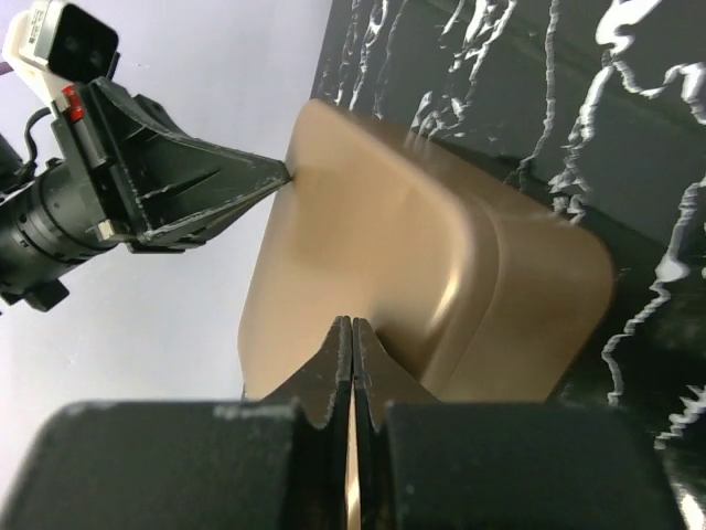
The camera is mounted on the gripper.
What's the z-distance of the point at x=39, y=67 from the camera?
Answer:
25cm.
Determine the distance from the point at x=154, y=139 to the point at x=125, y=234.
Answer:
6cm.
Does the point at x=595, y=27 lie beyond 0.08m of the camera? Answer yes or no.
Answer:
Yes.
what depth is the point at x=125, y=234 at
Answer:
23cm.
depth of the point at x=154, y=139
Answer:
25cm.
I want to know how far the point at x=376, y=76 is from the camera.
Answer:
31cm.
